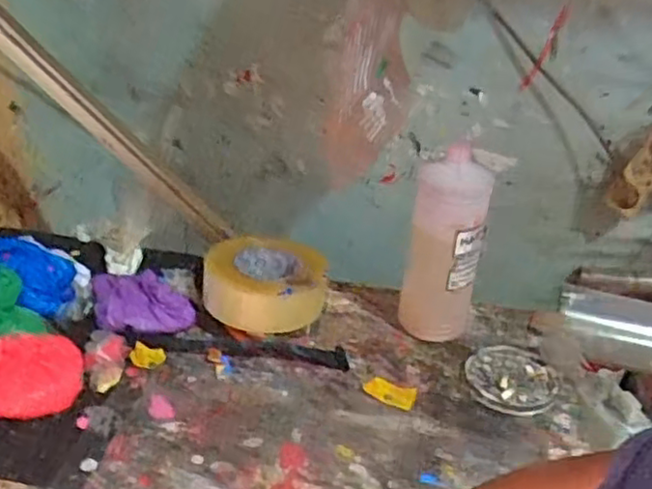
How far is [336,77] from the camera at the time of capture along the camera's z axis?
3.454 ft

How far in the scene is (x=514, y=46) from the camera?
38.31 inches

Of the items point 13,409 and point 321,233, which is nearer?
point 13,409

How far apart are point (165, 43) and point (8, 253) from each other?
45.3 cm

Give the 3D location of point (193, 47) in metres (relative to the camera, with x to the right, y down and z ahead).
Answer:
(-0.208, -0.310, 1.073)

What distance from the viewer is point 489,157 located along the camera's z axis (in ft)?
3.511

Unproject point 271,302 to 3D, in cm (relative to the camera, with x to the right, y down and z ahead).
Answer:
(-5.8, 6.3, 73.6)

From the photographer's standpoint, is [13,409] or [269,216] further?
[269,216]

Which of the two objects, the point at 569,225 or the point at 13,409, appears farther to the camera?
the point at 569,225

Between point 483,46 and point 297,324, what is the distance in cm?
49.7

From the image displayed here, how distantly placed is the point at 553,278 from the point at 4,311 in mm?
873

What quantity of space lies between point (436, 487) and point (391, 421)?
8.8 cm

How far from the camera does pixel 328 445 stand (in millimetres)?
650

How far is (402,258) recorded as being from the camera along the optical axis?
1256mm

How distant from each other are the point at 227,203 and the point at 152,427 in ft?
1.949

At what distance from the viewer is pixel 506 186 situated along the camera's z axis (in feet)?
3.609

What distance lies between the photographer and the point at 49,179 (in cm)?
99.0

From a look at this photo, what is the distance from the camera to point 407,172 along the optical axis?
113.5cm

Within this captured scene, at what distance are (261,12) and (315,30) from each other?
8.2 centimetres

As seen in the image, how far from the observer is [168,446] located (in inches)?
25.11

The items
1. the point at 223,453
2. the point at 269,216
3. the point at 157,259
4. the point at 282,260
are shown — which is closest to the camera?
the point at 223,453

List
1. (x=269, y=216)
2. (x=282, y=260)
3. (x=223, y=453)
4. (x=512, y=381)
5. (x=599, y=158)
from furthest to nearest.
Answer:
1. (x=269, y=216)
2. (x=599, y=158)
3. (x=282, y=260)
4. (x=512, y=381)
5. (x=223, y=453)

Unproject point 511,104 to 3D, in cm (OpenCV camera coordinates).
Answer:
(28.2, -21.2, 102.6)
